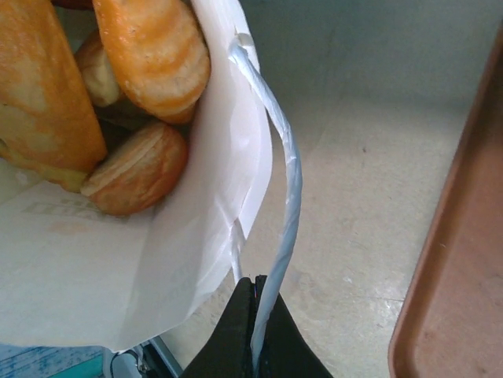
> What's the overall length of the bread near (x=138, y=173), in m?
0.069 m
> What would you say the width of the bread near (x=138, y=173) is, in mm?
41 mm
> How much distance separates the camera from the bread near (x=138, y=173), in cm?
19.1 cm
